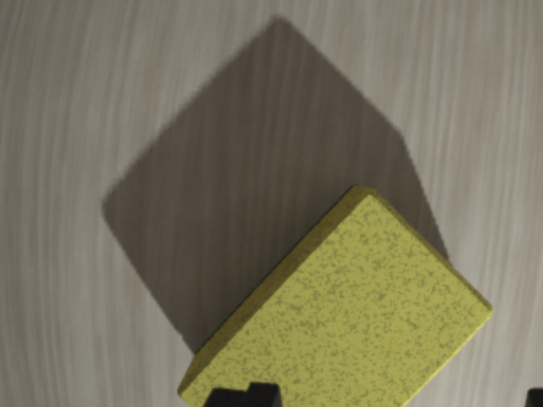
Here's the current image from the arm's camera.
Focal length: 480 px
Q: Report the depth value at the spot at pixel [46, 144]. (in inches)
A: 7.3
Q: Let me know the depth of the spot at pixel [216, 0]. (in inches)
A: 7.0
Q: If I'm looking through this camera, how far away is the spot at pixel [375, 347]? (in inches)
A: 5.8
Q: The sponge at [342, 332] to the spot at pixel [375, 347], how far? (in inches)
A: 0.5
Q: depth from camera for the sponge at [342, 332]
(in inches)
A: 5.8
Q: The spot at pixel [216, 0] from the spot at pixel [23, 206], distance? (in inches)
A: 4.5
